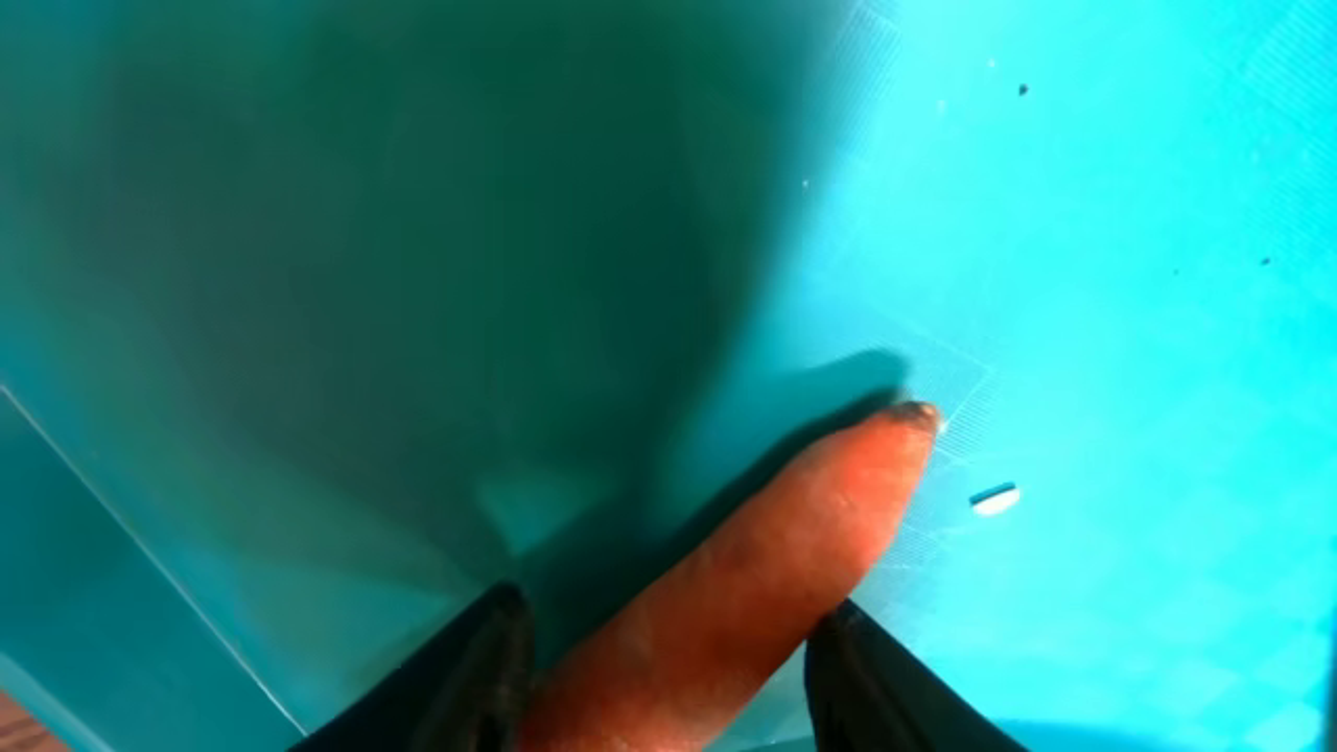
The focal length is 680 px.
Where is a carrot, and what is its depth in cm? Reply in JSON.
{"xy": [652, 686], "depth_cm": 7.8}
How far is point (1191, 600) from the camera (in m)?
0.10
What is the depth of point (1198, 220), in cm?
7.4
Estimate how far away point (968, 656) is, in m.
0.11
